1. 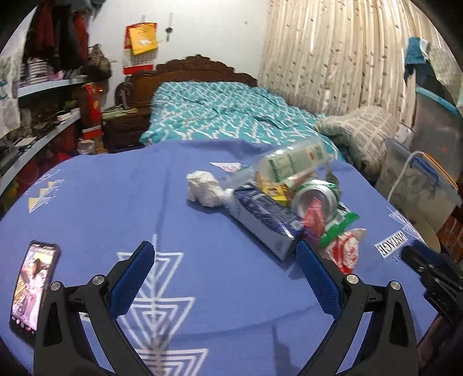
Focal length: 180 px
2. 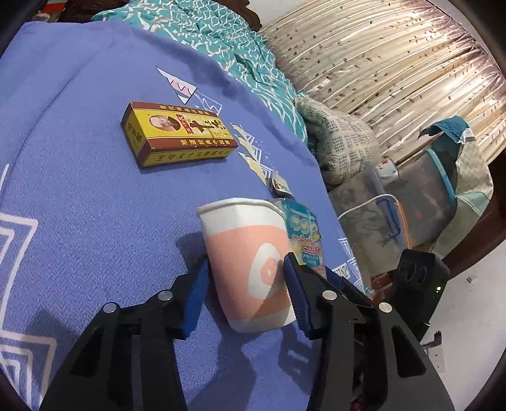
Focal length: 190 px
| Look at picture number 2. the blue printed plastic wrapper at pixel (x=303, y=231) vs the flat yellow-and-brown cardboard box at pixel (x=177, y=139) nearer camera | the flat yellow-and-brown cardboard box |
